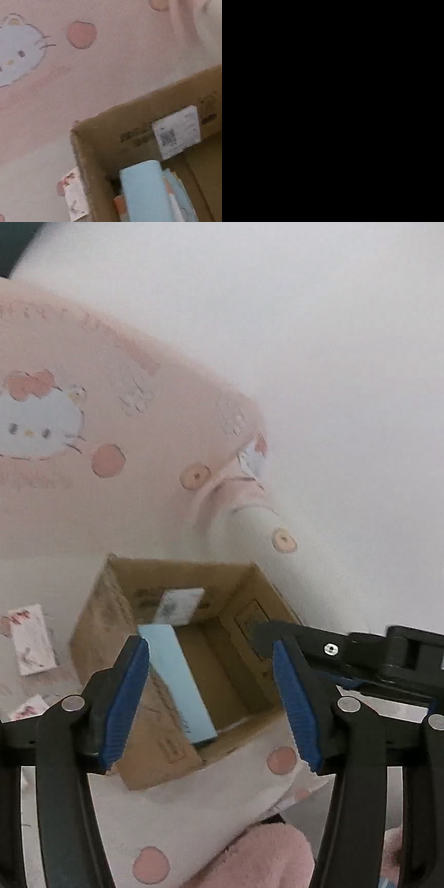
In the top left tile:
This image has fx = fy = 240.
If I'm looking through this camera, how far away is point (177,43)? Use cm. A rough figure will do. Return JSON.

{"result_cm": 54}

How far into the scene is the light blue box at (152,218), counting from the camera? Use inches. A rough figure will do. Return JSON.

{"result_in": 10}

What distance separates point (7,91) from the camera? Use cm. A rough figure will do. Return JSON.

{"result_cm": 52}

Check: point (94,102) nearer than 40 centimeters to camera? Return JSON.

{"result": false}

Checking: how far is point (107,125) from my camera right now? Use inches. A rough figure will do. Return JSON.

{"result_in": 13}

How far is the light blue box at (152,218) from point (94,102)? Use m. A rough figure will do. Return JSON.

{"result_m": 0.36}

